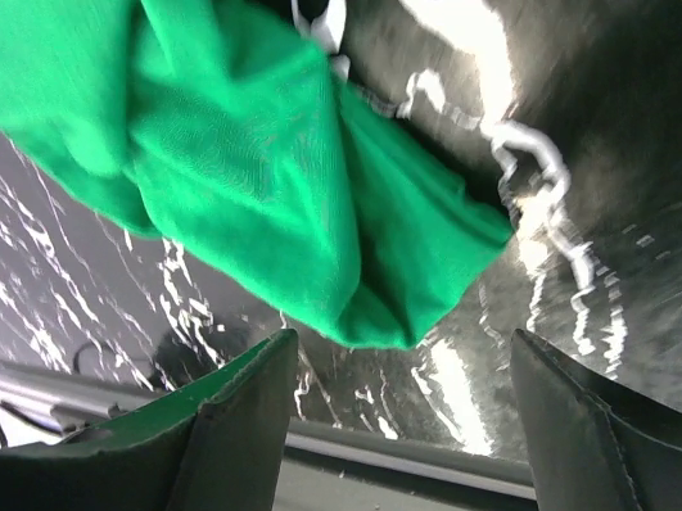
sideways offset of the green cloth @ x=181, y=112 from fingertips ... left by 7.4 cm
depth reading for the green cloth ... 16.8 cm
